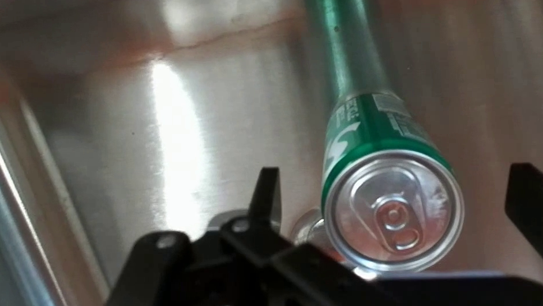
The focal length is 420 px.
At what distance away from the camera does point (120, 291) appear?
9.6 cm

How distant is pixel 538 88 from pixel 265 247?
198 millimetres

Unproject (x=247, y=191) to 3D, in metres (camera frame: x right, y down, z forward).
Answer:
(-0.015, 0.024, 0.269)

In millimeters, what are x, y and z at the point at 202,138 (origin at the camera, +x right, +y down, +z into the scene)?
(-41, -9, 262)

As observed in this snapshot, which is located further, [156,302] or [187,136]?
[187,136]

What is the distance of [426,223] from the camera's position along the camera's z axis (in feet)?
0.522

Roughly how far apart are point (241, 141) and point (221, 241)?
14.7 centimetres

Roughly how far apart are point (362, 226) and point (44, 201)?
20.4cm

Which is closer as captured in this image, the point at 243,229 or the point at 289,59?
the point at 243,229

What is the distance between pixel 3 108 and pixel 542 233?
27.3 cm

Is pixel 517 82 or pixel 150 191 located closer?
pixel 517 82

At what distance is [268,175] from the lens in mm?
149

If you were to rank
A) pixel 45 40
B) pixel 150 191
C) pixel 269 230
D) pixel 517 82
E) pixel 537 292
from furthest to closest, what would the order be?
pixel 150 191 > pixel 45 40 > pixel 517 82 > pixel 269 230 > pixel 537 292

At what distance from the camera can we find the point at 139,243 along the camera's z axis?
11.3 cm

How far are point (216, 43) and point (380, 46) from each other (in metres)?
0.093

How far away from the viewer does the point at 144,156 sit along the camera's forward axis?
27.1cm

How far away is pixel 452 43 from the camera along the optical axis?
0.733 feet

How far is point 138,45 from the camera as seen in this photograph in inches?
9.82

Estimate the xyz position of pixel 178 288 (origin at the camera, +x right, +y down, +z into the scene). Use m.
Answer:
(-0.022, 0.032, 0.103)

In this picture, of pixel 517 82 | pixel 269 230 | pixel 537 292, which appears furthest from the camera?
pixel 517 82

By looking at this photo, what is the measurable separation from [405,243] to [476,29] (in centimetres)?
13.1

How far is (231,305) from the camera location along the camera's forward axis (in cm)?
12.0

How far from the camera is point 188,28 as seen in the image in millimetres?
243
